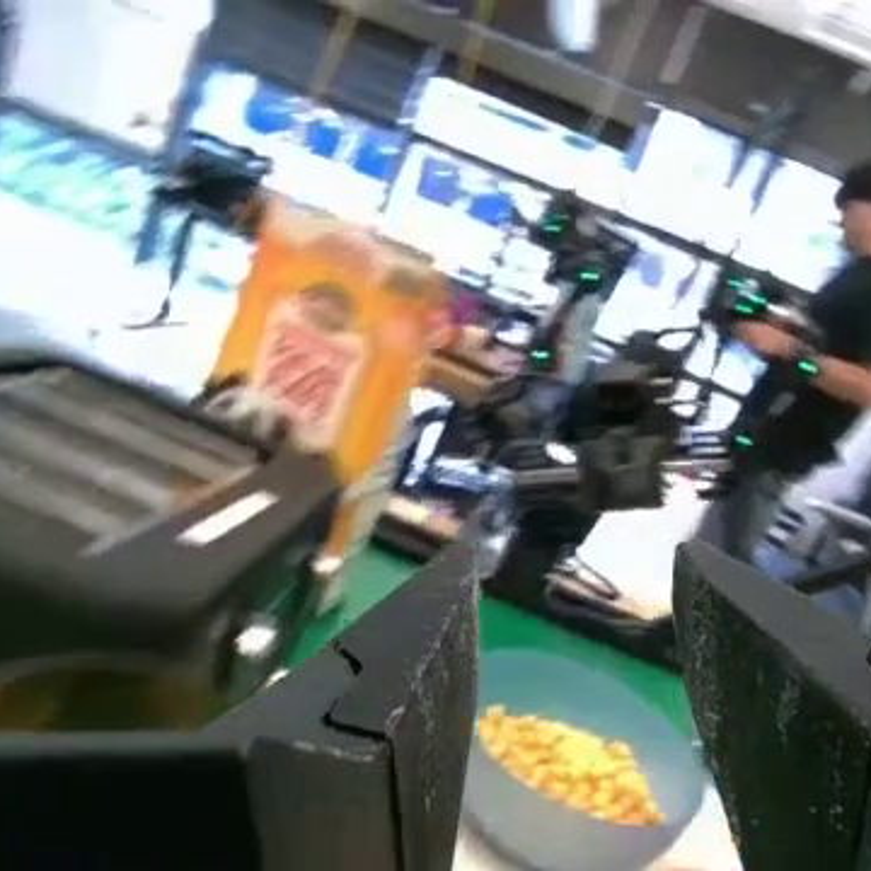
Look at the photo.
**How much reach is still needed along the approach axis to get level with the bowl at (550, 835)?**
0.232 metres

